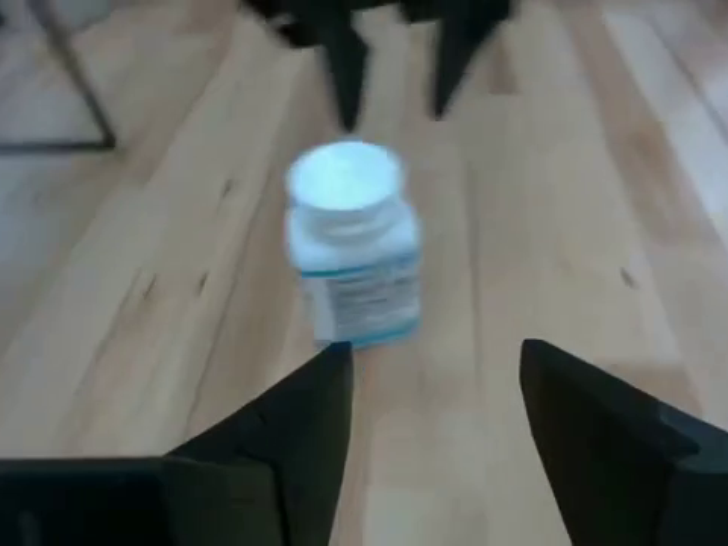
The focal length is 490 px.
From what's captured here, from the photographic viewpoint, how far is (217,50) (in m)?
0.44

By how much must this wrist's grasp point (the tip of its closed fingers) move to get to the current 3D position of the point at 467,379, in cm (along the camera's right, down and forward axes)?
(2.9, 2.6, 10.3)

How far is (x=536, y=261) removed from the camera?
0.25 meters

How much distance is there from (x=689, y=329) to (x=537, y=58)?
276 mm

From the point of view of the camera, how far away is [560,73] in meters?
0.38

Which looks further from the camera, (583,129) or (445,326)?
(583,129)

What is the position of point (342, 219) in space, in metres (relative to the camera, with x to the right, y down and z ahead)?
(-0.007, -0.018, 0.165)

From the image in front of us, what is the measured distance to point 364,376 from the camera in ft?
0.71

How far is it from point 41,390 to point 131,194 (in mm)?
134

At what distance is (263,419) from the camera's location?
0.228 feet

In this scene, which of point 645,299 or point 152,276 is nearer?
point 645,299

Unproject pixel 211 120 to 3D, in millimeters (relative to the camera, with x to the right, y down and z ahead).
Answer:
(-110, -110, 363)

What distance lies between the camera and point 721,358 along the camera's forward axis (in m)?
0.21

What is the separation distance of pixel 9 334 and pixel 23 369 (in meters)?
0.03

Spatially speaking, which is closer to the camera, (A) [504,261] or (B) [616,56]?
(A) [504,261]

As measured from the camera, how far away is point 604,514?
71 mm

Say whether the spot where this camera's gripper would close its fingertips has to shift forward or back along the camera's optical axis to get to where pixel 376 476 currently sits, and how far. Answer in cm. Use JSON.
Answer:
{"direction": "forward", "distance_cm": 7.8}

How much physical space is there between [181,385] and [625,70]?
39.4 centimetres

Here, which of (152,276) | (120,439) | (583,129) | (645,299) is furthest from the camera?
(583,129)

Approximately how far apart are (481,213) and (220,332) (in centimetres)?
15.6

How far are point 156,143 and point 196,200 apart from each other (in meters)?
0.08

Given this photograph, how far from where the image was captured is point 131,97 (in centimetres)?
39.2

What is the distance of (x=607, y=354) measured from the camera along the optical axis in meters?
0.21

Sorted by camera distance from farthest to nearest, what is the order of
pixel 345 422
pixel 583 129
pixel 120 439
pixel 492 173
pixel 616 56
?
1. pixel 616 56
2. pixel 583 129
3. pixel 492 173
4. pixel 120 439
5. pixel 345 422

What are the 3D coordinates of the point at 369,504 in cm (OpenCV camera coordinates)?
(0.2, 8.6, 18.1)

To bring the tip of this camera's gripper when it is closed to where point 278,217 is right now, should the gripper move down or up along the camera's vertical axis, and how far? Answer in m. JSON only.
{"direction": "up", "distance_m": 0.052}

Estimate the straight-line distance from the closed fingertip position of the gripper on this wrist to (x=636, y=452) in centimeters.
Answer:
5.1
